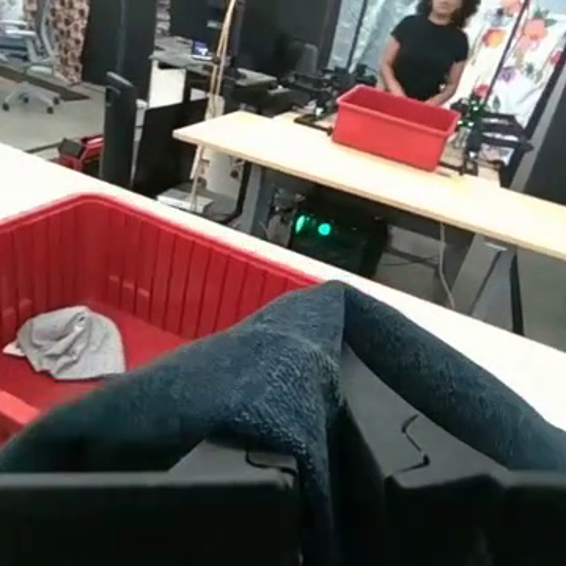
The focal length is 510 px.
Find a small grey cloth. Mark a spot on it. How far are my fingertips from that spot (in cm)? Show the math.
Where the fingertips would meet: at (305, 372), depth ≈ 10.9 cm
Small grey cloth: at (68, 338), depth ≈ 77.4 cm
Ahead = object depth - fingertip depth = 77.4 - 10.9 = 66.5 cm
Right of the fingertips ≈ -29.6 cm
Down from the fingertips ≈ 6.3 cm
Straight-line distance = sqrt(ahead^2 + right^2 + down^2) = sqrt(66.5^2 + (-29.6)^2 + 6.3^2) = 73.1 cm
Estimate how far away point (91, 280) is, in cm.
88.3
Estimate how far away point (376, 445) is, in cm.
6.5
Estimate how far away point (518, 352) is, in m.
1.112
